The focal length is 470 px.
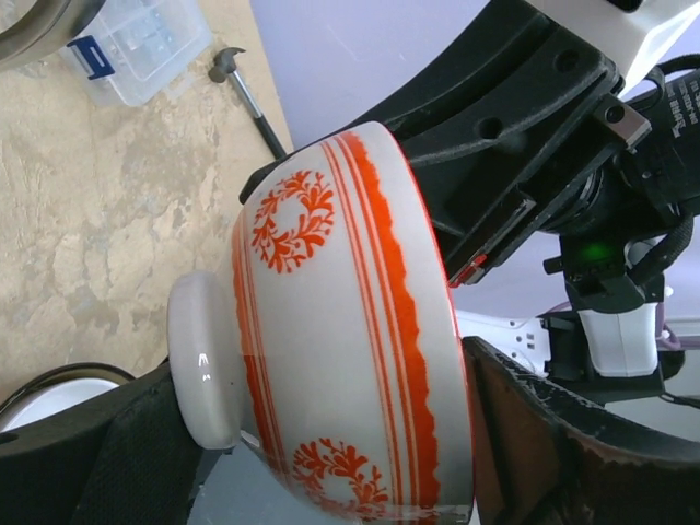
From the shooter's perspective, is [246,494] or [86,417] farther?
[246,494]

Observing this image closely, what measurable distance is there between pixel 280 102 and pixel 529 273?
45.7cm

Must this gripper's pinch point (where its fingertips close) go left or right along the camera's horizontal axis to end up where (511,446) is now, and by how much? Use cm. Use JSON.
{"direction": "right", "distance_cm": 3.8}

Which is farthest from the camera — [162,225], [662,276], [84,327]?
[162,225]

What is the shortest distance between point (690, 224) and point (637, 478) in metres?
0.238

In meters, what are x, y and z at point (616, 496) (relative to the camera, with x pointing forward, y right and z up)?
(0.061, 0.036, -0.031)

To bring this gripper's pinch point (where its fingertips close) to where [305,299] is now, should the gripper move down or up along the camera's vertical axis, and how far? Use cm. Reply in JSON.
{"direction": "up", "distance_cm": 1.9}

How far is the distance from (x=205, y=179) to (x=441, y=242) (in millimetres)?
360

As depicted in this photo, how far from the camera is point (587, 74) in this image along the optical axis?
14.6cm

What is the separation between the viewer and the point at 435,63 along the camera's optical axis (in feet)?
0.557

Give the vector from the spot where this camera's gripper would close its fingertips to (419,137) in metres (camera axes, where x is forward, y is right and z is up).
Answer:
(0.006, 0.025, 0.068)

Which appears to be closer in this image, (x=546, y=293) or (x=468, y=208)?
(x=468, y=208)

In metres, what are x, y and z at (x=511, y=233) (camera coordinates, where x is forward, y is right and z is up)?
(0.187, 0.065, 0.012)

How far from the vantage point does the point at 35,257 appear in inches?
12.48

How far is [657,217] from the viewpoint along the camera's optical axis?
247 mm

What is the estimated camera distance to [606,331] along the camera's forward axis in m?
0.380

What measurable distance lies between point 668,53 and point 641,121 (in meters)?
0.494

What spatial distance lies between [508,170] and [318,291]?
10.0cm

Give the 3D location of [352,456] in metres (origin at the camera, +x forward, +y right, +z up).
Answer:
(0.101, 0.001, -0.042)

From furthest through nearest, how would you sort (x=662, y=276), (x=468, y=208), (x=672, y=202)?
(x=662, y=276) > (x=672, y=202) > (x=468, y=208)

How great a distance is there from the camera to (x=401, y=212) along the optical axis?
10.0cm

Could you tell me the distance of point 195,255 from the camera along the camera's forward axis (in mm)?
465

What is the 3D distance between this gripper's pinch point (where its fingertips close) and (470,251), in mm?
67

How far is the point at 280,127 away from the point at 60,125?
336 millimetres

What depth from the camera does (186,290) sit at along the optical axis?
4.47 inches

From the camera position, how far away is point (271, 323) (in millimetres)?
105

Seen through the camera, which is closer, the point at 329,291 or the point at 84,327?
the point at 329,291
